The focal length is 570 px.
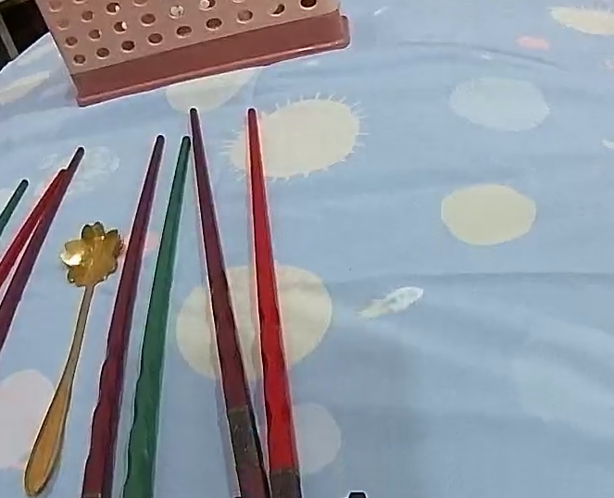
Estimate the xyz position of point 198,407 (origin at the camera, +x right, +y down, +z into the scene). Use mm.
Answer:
(-33, 47, 167)

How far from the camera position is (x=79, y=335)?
0.659 feet

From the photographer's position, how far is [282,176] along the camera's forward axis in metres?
0.246

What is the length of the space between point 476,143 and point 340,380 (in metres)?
0.129

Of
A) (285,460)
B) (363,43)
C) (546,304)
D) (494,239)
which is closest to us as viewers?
(285,460)

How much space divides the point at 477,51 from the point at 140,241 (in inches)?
8.34

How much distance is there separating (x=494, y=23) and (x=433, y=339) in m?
0.257

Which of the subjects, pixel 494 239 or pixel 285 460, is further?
pixel 494 239

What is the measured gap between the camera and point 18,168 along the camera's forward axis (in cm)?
31.8

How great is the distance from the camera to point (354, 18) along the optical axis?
375 mm

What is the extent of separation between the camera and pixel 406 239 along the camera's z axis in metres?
0.203

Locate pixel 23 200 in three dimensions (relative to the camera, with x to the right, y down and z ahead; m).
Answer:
(-0.153, -0.033, 0.288)

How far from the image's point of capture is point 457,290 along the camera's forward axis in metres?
0.181

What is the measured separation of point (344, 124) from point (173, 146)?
8.8cm

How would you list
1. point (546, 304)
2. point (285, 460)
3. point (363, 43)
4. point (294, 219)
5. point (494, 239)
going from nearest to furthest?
point (285, 460) < point (546, 304) < point (494, 239) < point (294, 219) < point (363, 43)

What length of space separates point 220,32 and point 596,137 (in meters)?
0.219

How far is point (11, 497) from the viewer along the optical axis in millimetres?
153

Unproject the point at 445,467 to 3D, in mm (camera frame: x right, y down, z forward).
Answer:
(36, 55, 137)

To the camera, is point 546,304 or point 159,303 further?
point 159,303

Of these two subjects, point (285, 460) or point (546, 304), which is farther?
point (546, 304)

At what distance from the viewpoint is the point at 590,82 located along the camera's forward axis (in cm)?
26.7

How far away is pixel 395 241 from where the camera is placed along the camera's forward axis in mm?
203
